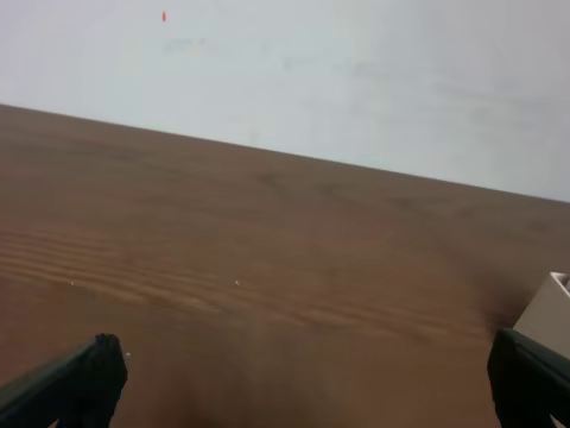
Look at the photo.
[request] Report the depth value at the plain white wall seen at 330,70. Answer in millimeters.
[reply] 538
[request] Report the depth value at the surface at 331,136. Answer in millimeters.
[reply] 592
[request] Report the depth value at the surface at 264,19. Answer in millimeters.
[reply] 508
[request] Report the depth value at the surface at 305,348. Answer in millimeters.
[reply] 301
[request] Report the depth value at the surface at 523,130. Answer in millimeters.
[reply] 565
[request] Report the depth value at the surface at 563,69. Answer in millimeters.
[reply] 515
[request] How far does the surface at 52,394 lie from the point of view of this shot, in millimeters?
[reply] 70
